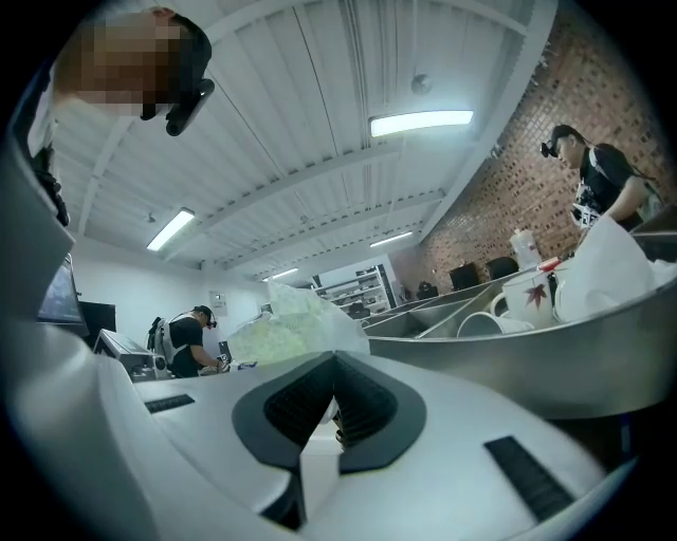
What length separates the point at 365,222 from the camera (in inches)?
128.33

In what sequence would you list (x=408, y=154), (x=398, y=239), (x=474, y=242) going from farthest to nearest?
(x=398, y=239)
(x=474, y=242)
(x=408, y=154)

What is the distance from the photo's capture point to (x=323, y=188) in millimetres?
2183

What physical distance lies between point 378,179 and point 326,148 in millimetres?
1011

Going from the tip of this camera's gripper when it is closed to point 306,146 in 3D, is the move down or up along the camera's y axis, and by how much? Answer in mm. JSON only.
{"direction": "up", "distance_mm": 1403}

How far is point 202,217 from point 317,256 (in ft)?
8.617

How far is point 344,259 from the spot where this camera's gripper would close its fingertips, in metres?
3.802

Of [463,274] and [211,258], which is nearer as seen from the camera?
[463,274]

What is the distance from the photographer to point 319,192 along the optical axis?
2246 mm

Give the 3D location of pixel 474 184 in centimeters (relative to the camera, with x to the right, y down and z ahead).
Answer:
(209.6, -131.0, 183.6)

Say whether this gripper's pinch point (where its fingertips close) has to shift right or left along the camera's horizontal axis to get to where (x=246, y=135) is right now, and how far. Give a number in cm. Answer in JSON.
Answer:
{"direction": "left", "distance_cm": 87.7}

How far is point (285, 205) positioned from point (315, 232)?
3.073 ft

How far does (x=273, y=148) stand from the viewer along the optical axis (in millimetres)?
1382

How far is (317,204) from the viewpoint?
2.497 m

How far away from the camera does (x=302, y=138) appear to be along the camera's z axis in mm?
1374

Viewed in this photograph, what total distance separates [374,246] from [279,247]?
222.5cm

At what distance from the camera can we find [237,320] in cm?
324.2

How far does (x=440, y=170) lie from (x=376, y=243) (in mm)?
2079

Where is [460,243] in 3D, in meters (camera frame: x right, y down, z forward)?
(2.344, -0.492, 2.599)

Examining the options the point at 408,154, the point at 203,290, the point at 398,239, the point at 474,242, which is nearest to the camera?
the point at 408,154

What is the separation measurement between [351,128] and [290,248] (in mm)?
2666

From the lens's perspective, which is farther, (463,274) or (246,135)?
(463,274)

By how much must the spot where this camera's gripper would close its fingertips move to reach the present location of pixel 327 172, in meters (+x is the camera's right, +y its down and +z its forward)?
(-0.125, -1.201, 1.614)

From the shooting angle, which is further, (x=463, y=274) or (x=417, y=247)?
(x=417, y=247)

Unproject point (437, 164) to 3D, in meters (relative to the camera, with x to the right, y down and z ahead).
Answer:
(1.582, -1.681, 2.033)

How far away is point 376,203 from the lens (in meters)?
2.843

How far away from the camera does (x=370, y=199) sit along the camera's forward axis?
270.0cm
